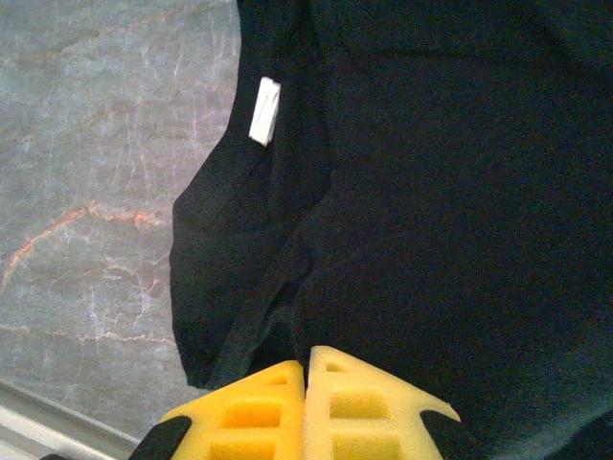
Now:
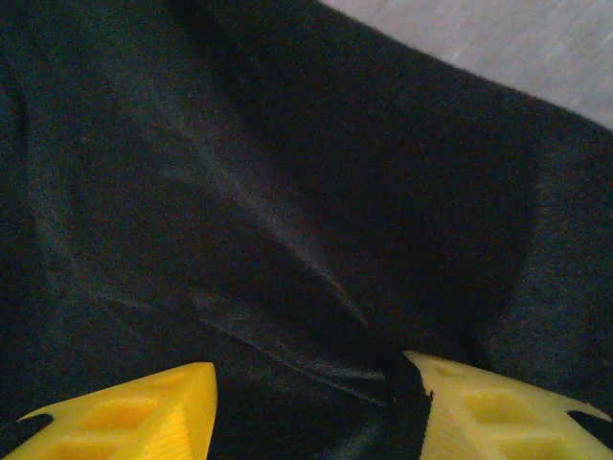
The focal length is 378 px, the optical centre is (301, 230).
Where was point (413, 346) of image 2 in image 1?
on the gripper
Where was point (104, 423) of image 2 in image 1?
on the gripper
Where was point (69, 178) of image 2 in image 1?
out of view
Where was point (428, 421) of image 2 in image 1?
on the gripper
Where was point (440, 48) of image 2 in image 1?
out of view
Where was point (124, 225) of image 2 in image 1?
out of view
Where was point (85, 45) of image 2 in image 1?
out of view
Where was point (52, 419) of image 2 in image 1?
on the gripper
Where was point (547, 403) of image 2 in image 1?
on the gripper
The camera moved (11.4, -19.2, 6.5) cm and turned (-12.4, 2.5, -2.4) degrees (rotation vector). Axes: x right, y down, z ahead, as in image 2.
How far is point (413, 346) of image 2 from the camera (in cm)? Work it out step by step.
Match in image 1: it moves with the camera, so can't triangulate
Estimated depth ≈ 9.5 cm
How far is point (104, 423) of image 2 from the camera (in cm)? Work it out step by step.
Match in image 1: it moves with the camera, so can't triangulate
Estimated depth ≈ 7.0 cm
